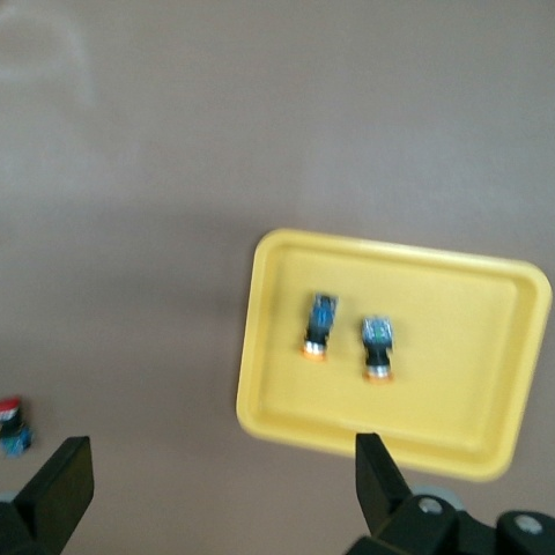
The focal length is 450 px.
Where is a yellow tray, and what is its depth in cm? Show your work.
Location: (467, 315)
Opposite edges: (245, 335), (532, 375)
Apparent size = sqrt((532 - 245)^2 + (375 - 335)^2) = 290 px
True size ≈ 33.7 cm
Depth = focal length * true size / apparent size = 450 * 33.7 / 290 = 52.3 cm
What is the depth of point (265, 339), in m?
0.575
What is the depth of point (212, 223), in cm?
56.6
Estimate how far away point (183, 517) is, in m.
0.643
